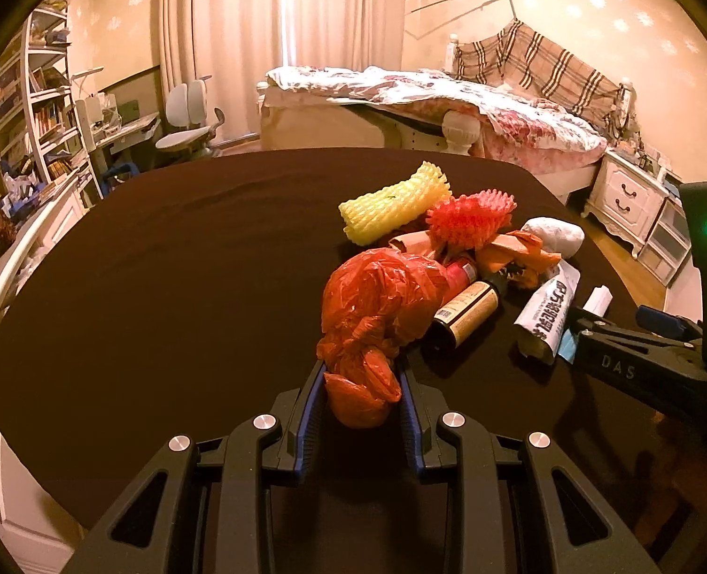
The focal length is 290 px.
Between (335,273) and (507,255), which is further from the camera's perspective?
(507,255)

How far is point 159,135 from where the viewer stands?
182.6cm

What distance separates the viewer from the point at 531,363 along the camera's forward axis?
0.489ft

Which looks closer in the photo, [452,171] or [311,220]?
[311,220]

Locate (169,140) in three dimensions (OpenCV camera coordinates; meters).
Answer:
(-1.368, -1.102, 1.612)

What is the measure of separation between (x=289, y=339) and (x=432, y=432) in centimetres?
11.3

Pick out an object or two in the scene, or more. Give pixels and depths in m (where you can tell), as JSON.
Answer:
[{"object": "brown bottle", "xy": [467, 316], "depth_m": 0.150}, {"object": "white tissue wad", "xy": [554, 236], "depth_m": 0.200}, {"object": "dark table", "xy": [169, 271], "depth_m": 0.212}, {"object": "white printed pouch", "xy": [547, 316], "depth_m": 0.145}, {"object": "yellow foam net", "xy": [394, 203]}, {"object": "crumpled red plastic bag", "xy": [380, 304], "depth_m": 0.100}]

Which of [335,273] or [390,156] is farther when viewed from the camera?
[390,156]

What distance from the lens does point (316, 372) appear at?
4.07 inches

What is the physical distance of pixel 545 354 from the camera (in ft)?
0.46

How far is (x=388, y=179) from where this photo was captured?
1.071 feet

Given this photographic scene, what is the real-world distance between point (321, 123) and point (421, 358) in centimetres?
124.7

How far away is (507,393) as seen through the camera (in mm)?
138

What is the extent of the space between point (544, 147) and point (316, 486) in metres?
1.12

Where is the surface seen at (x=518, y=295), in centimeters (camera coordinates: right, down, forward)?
(12.3, 0.6, 19.0)

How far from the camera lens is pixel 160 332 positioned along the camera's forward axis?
0.17 m

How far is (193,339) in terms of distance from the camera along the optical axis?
0.16 metres

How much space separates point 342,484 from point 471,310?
0.11m
